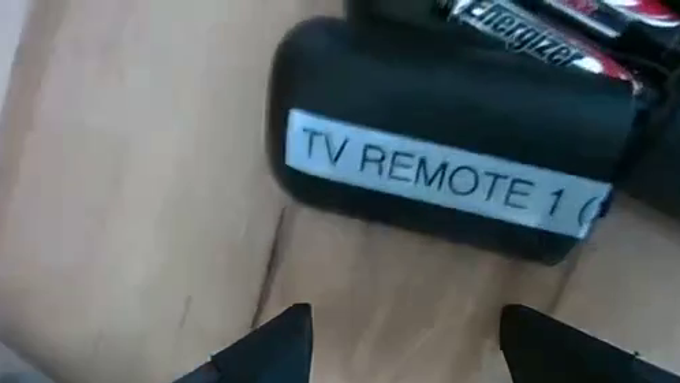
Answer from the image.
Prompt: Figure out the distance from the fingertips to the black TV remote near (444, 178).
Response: It measures 4.3 centimetres.

